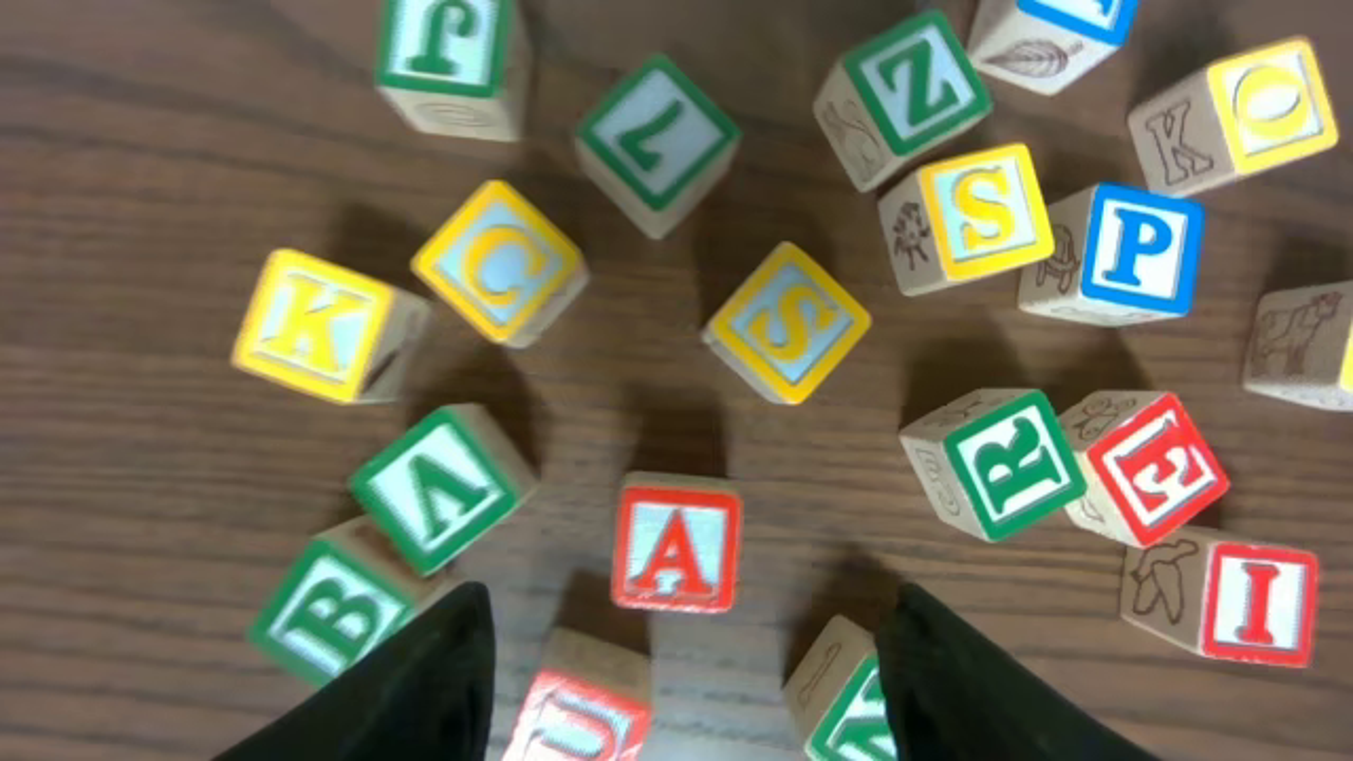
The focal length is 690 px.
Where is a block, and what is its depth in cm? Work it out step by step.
Pixel: (787, 328)
Edge pixels: (743, 375), (831, 279)
Size in pixels = √((831 - 743)² + (375 - 279)²) = 130 px
Actual size ≈ 3.2 cm
Depth = focal length · actual size / size in pixels = 690 · 3.2 / 130 = 17.0 cm
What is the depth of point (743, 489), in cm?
19.8
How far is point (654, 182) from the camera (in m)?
0.168
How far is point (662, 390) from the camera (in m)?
0.197
